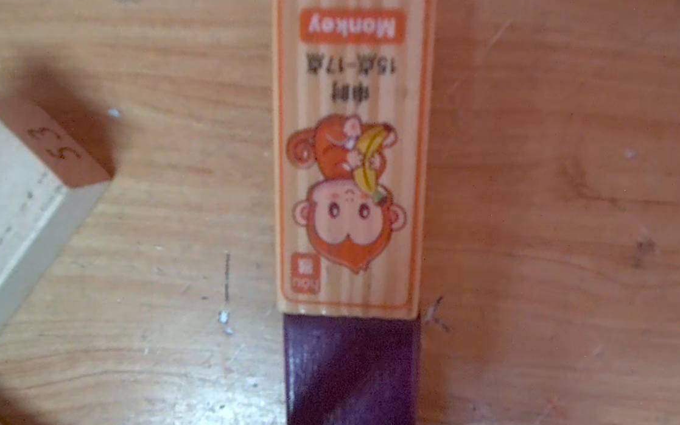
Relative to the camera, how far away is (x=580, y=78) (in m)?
0.083

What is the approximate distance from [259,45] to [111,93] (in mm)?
36

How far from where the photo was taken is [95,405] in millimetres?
113

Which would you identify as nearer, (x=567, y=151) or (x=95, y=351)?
(x=567, y=151)

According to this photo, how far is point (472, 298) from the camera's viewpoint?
0.308 ft

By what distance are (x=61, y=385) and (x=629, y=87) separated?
6.07 inches

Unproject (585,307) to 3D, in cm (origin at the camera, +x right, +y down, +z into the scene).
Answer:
(5.6, 2.0, 9.1)

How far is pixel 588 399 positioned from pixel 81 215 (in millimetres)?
129

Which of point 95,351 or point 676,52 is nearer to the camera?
point 676,52

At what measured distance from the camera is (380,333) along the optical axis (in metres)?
0.080

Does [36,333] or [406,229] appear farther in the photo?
[36,333]

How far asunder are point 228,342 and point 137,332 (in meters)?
0.024

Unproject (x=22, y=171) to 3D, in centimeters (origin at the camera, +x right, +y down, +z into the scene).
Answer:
(-6.5, -0.8, 8.7)

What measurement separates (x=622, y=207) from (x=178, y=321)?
107 mm

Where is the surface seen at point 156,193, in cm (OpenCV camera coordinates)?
(-4.4, -0.4, 9.9)

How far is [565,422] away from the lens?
97mm

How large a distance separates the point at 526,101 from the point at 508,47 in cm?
1.1

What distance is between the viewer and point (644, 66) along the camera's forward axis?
0.266 feet

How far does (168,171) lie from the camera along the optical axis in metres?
0.098

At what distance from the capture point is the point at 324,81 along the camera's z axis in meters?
0.073

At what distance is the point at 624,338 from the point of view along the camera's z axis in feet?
0.299
